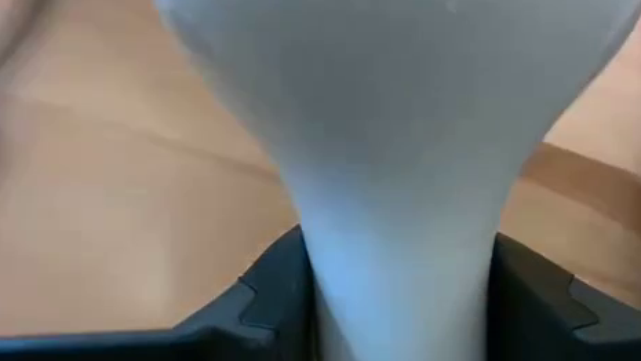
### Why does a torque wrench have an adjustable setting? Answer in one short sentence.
It lets the user tighten a bolt to a chosen torque without overtightening it.

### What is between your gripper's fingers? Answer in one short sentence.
A smooth white object that looks like a lightbulb is between the fingers.

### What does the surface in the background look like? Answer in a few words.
Light brown, wood-like surface

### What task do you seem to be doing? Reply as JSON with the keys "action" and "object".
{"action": "holding", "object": "white lightbulb-like object"}

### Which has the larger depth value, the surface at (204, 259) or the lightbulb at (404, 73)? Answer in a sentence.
As for the surface at (204, 259) and the lightbulb at (404, 73), the farther away is the surface at (204, 259).

